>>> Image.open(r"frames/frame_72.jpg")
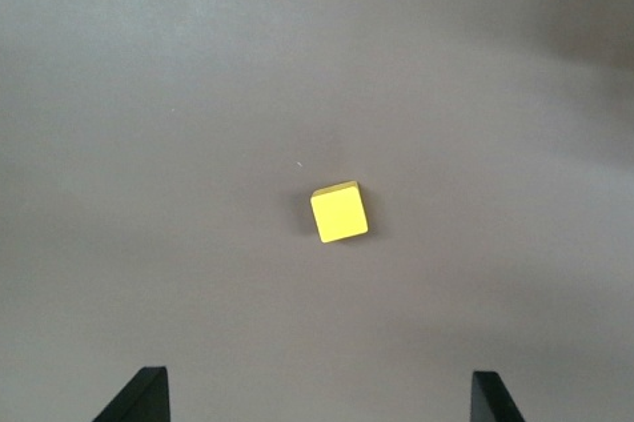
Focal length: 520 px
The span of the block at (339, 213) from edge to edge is 0.05 m.
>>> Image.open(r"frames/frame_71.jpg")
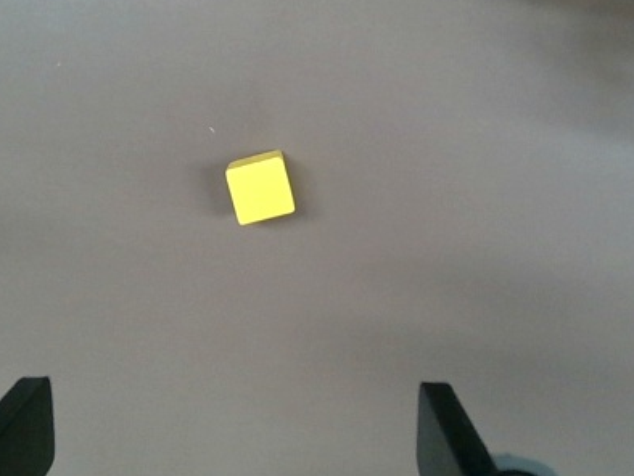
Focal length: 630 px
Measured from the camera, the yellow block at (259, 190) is 0.53 m away.
